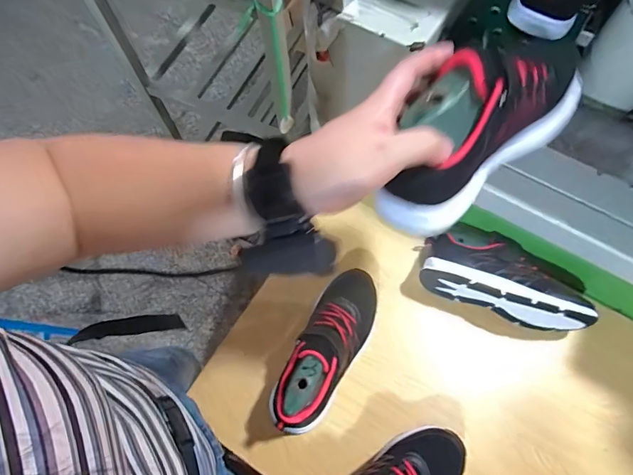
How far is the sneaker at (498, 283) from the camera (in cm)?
60.5
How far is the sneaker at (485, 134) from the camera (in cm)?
33.9
